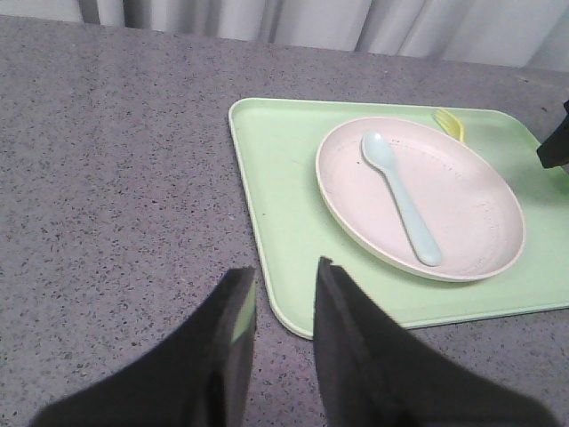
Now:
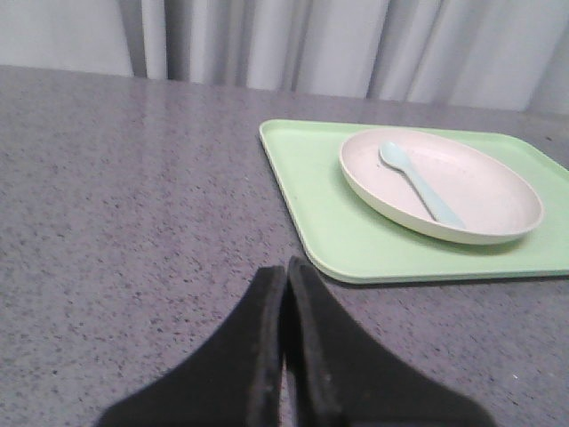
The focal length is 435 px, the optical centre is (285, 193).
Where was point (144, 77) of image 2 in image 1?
[96, 24]
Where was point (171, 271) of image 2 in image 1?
[120, 333]
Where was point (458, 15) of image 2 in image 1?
out of view
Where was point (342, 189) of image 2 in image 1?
[316, 199]
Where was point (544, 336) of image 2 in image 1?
hidden
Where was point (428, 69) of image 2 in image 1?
[428, 20]
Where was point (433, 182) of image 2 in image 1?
[414, 186]
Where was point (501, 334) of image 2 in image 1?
hidden
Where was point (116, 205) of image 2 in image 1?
[60, 236]
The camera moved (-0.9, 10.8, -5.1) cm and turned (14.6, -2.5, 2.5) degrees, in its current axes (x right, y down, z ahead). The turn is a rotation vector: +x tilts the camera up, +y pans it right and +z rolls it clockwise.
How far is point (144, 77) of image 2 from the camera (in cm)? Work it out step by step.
Match in image 1: (96, 24)
Lens distortion: small
Without the rotation = (96, 24) rotated by (-14.6, 2.5, -2.5) degrees = (124, 151)
Parallax in y = 151 - 77 = 74 px
Pixels from centre = 151 - 193 = -42 px
Depth = (focal length * move down - pixels from centre * move ahead) / parallax = (435 * 10.8 - (-42) * (-5.1)) / 74 = (4698 - 214.2) / 74 = 4483.8 / 74 = 60.6 cm
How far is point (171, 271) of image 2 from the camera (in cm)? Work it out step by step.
Match in image 1: (120, 333)
Lens distortion: small
Without the rotation = (120, 333) rotated by (-14.6, 2.5, -2.5) degrees = (131, 474)
Parallax in y = 474 - 271 = 203 px
Pixels from centre = 474 - 193 = 281 px
Depth = (focal length * move down - pixels from centre * move ahead) / parallax = (435 * 10.8 - 281 * (-5.1)) / 203 = (4698 - (-1433.1)) / 203 = 6131.1 / 203 = 30.2 cm
